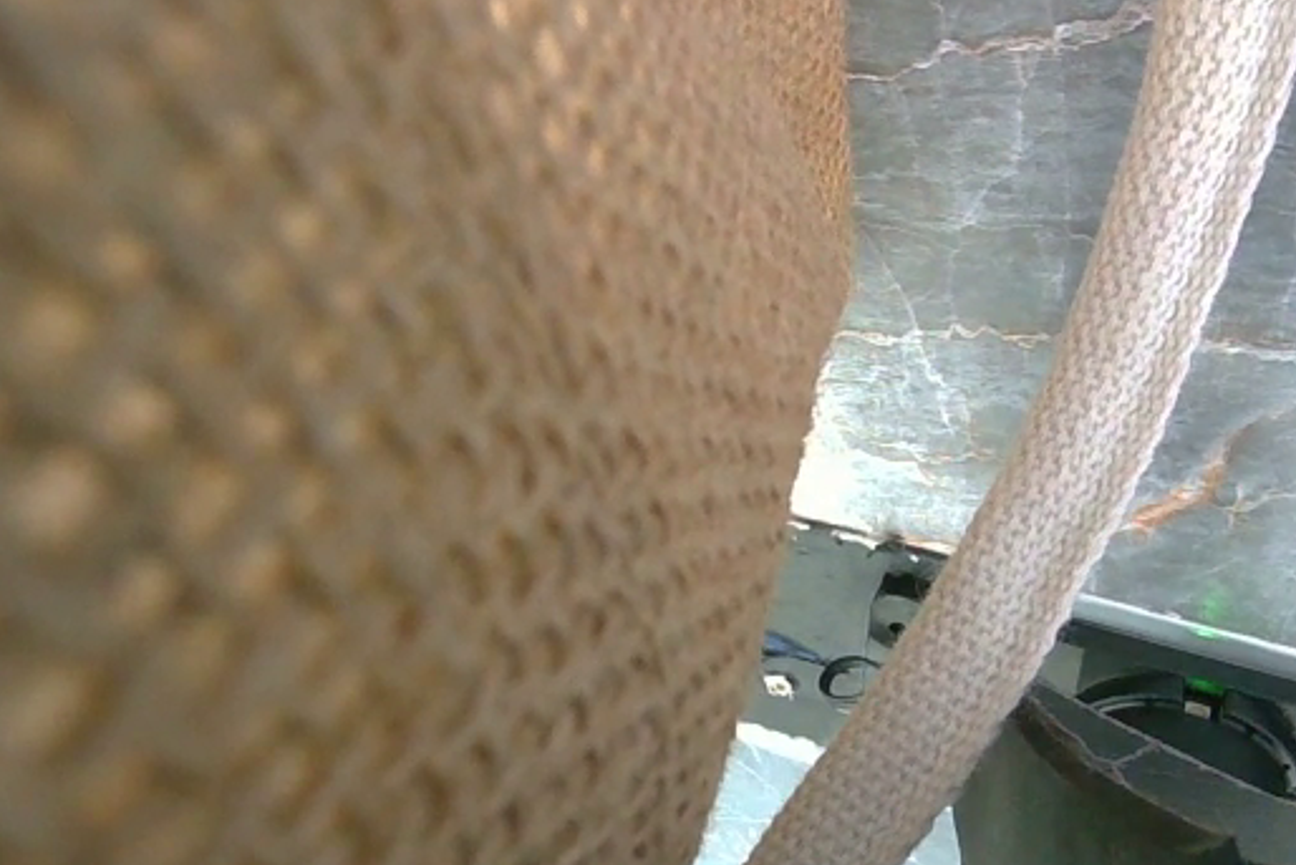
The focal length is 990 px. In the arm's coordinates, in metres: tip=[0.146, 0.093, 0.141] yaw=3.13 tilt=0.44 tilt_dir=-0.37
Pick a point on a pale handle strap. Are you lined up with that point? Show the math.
Pale handle strap: pixel (1234, 3)
Spot straight below the gripper: (953, 278)
Error right in the picture ≈ 0.043 m
Error up in the picture ≈ 0.091 m
Picture right, in the arm's axes = (cos(yaw), sin(yaw)) = (cos(3.13), sin(3.13)) = (-1.000, 0.012)
Picture up, in the arm's axes = (-sin(yaw), cos(yaw)) = (-0.012, -1.000)
Move = error right × picture right + error up × picture up = 0.043 × (-1.000, 0.012) + 0.091 × (-0.012, -1.000) = (-0.044, -0.090) m
Target = tip + move = (0.146, 0.093) + (-0.044, -0.090) = (0.102, 0.003) m
Distance to move = √((-0.044)² + (-0.090)²) = 0.100 m
Lined up (within 0.02 m)? 0.100 ≥ 0.02, so no
